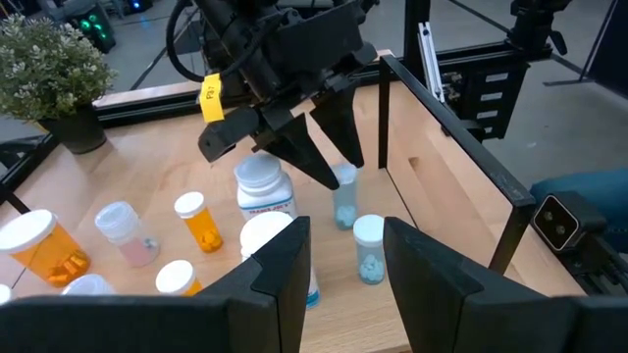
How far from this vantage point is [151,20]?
4.783m

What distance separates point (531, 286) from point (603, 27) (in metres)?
3.089

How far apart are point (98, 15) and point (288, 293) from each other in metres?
5.373

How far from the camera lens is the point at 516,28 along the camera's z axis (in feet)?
2.170

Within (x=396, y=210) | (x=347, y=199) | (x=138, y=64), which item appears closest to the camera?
(x=347, y=199)

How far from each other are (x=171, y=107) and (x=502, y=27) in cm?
352.0

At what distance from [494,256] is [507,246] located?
0.036 feet

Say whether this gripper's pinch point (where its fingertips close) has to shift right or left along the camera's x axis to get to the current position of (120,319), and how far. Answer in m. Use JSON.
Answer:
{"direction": "left", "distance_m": 0.032}

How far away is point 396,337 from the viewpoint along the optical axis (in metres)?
0.231

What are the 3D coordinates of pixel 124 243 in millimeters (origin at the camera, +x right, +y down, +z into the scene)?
(-176, 59, 289)

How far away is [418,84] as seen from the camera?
0.238 meters

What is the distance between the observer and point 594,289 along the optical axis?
28.4 cm

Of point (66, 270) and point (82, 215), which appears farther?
point (82, 215)

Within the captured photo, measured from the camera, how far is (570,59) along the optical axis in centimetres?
264.1

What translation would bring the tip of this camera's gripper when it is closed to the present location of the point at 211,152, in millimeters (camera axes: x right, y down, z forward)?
(-87, -39, 123)

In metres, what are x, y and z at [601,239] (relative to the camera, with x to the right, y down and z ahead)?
(0.252, 0.053, 0.277)

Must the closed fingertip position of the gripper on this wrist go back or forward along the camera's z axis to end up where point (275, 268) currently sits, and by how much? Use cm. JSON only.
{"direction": "back", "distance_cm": 4.0}

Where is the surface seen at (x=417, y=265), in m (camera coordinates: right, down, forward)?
(0.025, 0.021, 0.077)

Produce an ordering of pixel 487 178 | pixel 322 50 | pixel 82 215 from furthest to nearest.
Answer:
1. pixel 82 215
2. pixel 322 50
3. pixel 487 178

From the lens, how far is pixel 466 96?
0.681 metres

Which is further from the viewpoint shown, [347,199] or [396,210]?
[396,210]

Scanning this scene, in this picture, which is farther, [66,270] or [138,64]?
[138,64]

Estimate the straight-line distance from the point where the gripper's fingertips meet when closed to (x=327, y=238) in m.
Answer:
0.203

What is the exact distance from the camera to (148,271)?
307 millimetres

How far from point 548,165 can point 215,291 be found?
2.116m

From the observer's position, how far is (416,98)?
227mm

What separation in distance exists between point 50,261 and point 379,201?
319 mm
